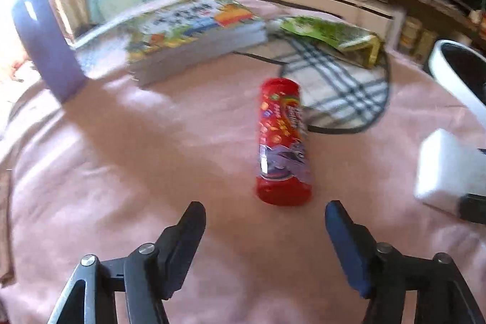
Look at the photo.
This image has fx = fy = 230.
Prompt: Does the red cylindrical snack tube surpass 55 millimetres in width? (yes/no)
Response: No

